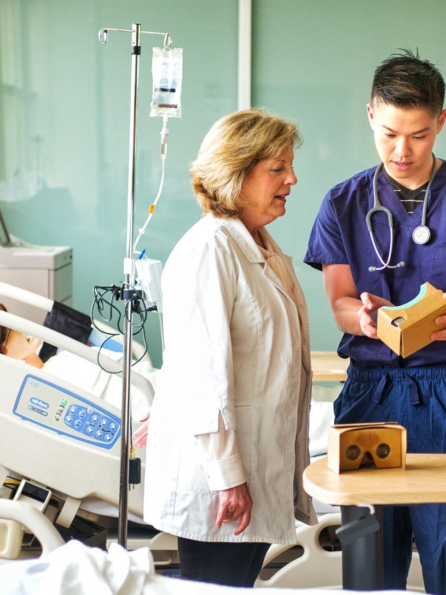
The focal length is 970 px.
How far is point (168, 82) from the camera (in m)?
2.617
